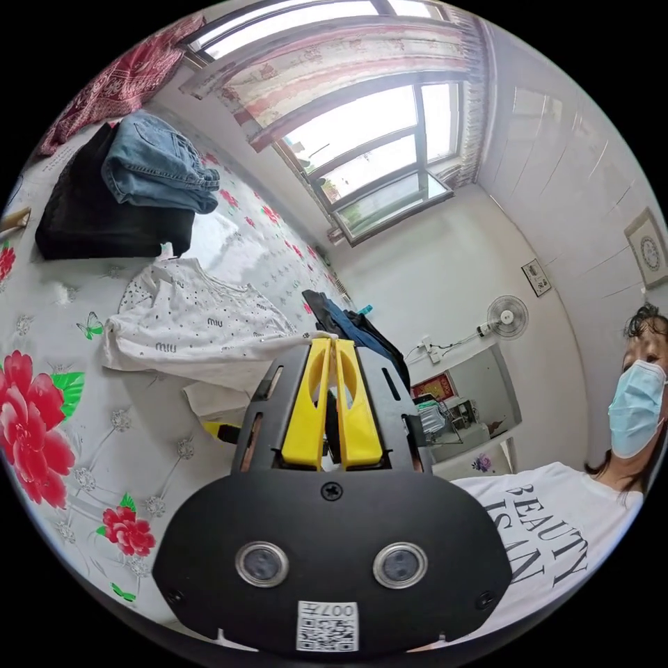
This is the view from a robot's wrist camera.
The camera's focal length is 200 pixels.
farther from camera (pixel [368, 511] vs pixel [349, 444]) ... pixel [349, 444]
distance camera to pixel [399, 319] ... 219.4 centimeters
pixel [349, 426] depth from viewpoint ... 7.1 centimeters
